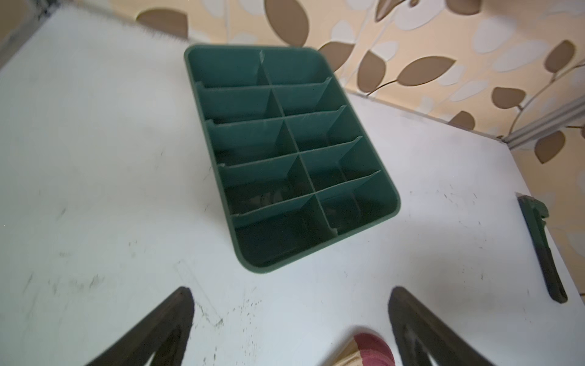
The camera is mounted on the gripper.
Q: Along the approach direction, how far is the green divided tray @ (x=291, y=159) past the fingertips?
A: That'd be 8.5 in.
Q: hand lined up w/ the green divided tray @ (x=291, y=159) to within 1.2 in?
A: yes
